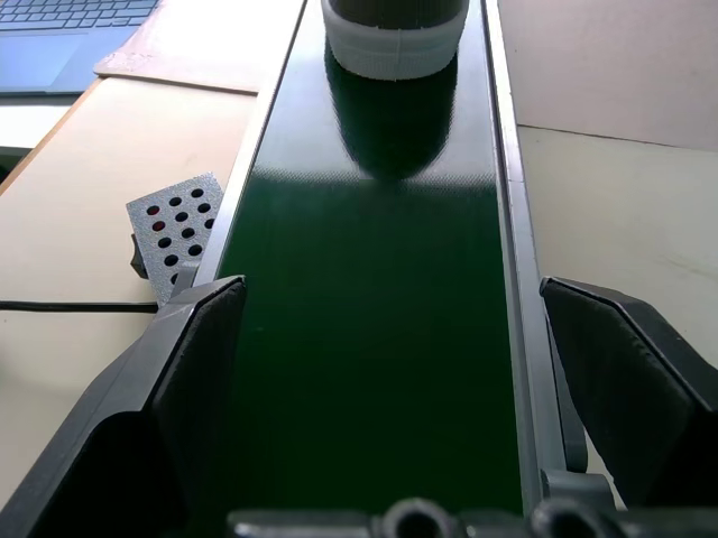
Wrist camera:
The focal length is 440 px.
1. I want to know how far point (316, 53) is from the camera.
I'd estimate 8.4 inches.
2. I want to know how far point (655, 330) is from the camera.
I'd estimate 2.7 inches.
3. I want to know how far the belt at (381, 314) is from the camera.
I'd estimate 5.3 inches.
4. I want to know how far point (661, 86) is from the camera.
I'd estimate 10.3 inches.
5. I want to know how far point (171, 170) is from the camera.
I'd estimate 9.5 inches.
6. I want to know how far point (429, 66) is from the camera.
I'd estimate 7.4 inches.
